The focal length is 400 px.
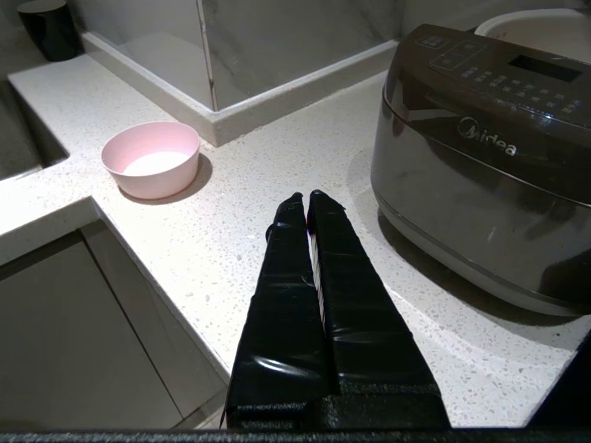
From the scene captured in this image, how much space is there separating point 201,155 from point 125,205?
12.7 cm

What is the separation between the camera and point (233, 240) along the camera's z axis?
42.7cm

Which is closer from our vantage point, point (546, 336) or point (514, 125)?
point (514, 125)

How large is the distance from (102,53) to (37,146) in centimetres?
27.1

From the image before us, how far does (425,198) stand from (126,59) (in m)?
0.602

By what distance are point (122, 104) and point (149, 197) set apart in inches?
10.73

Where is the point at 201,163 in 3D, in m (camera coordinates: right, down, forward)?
(-0.126, -0.077, 0.530)

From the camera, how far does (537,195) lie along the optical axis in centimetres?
25.8

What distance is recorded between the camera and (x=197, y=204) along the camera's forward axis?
471 millimetres

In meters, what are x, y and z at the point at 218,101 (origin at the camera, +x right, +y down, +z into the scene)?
(-0.105, -0.163, 0.539)

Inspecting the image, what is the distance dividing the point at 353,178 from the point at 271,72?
0.684 feet

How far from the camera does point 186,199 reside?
477mm

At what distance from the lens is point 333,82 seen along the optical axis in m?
0.659

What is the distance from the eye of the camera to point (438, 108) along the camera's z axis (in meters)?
0.285

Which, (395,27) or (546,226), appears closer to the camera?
(546,226)

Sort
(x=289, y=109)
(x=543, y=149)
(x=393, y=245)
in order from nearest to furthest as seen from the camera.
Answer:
(x=543, y=149) < (x=393, y=245) < (x=289, y=109)

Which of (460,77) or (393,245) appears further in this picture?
(393,245)

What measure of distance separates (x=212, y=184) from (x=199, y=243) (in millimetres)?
103

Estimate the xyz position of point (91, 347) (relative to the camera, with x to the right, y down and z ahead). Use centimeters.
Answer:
(-33.5, 20.7, 63.4)

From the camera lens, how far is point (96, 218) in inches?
19.99

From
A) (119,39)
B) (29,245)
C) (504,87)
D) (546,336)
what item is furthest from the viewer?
(119,39)

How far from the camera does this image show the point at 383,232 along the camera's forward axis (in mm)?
433

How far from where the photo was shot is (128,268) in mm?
603
